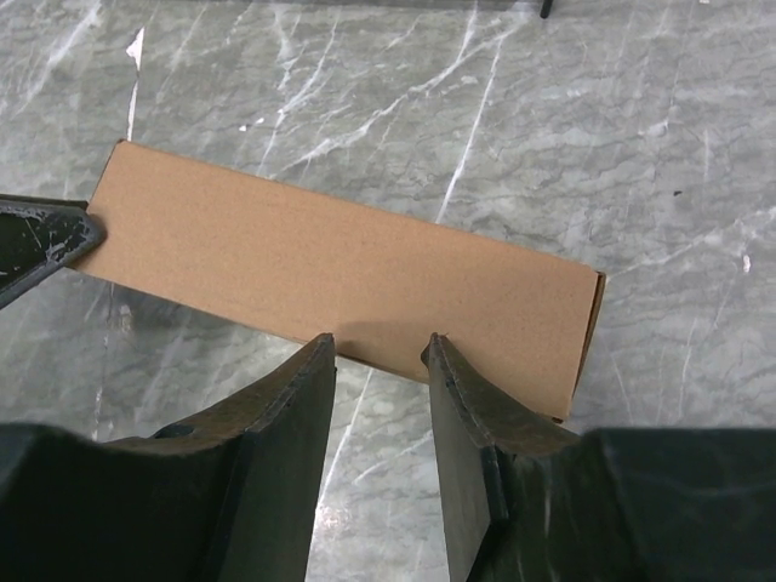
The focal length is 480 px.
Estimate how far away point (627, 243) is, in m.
0.247
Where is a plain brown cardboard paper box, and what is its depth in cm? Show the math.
Location: (295, 263)
Edge pixels: (89, 212), (586, 345)
Apparent size = sqrt((586 - 89)^2 + (345 - 212)^2) = 514 px
Actual size: about 17.7 cm
Depth = focal length * actual size / apparent size = 480 * 17.7 / 514 = 16.5 cm
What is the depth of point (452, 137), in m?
0.264
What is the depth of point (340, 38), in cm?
28.0
